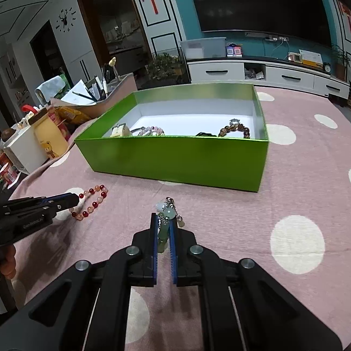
I want the one farther from the camera, the point at 145,66 or the counter @ 301,167. In terms of distance to the camera, between the point at 145,66 and the counter @ 301,167 the larger belongs to the point at 145,66.
Depth to the bright green box @ 177,159, please. The bright green box @ 177,159 appears at a camera distance of 190mm.
What distance separates the point at 240,158 from the camera? The depth of the point at 240,158 is 159mm.
Could you estimate how far the point at 288,85 is from the camera? The z-distance from the camera to the point at 288,85 is 1278mm.
